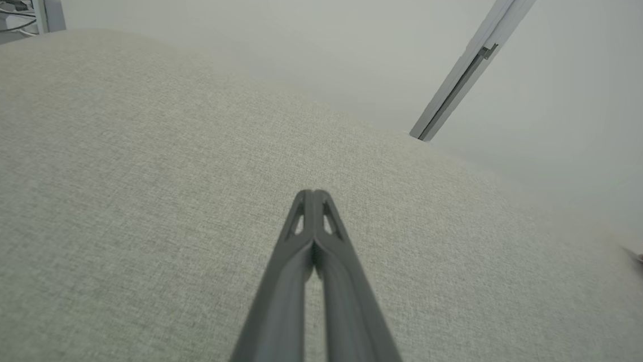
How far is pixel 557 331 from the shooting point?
0.226 meters

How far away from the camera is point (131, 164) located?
7.99 inches

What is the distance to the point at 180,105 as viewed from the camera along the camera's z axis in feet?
0.905

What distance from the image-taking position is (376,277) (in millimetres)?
205

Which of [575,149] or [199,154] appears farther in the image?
[575,149]

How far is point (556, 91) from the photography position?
2.032ft

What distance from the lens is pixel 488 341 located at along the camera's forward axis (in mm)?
199

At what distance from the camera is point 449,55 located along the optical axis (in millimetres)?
613

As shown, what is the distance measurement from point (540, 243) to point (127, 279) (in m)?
0.398

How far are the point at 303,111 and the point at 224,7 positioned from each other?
1.451 ft

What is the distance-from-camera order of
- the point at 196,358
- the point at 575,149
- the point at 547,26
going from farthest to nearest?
the point at 575,149, the point at 547,26, the point at 196,358

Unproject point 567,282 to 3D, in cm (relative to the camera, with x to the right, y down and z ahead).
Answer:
(25.6, 10.6, 27.8)

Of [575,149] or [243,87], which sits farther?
[575,149]

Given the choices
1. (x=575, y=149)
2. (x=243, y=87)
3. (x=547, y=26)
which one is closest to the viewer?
(x=243, y=87)

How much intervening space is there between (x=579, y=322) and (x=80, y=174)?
42.7 centimetres

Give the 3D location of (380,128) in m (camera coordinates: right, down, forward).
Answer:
(0.090, -0.081, 0.423)

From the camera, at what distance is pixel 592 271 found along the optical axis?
31.1 centimetres

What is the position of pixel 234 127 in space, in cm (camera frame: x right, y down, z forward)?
(-8.8, -5.5, 27.9)

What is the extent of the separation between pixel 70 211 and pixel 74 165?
0.140 ft

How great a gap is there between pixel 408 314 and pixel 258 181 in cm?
15.3

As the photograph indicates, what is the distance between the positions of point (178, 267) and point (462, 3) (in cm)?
67.7

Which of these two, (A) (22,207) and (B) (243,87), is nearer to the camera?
(A) (22,207)

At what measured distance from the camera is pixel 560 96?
2.050 ft
